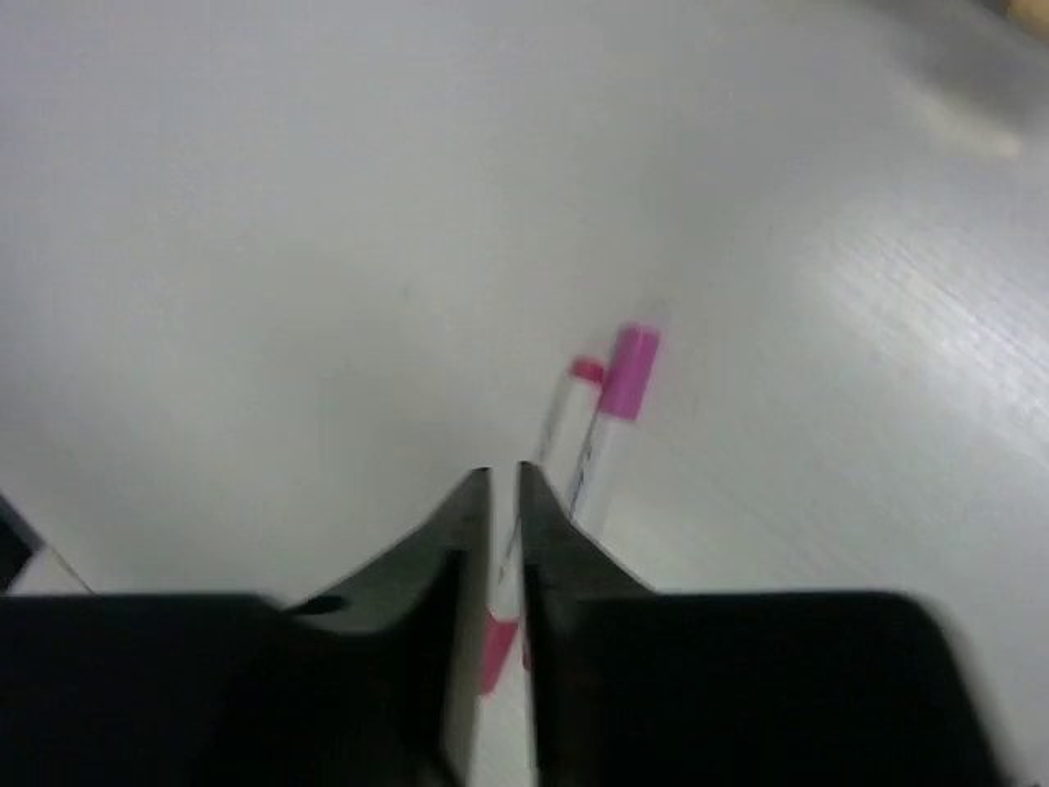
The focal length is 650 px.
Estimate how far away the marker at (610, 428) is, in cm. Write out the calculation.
Physical span ≈ 1.3 cm
Opposite edges: (592, 423), (631, 435)
Span in pixels = √((631 − 592)² + (435 − 423)²) = 41 px
Depth = focal length × physical span / span in pixels = 650 × 1.3 / 41 = 20.6 cm
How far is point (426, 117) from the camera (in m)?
0.226
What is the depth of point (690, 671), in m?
0.031
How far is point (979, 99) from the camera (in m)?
0.186
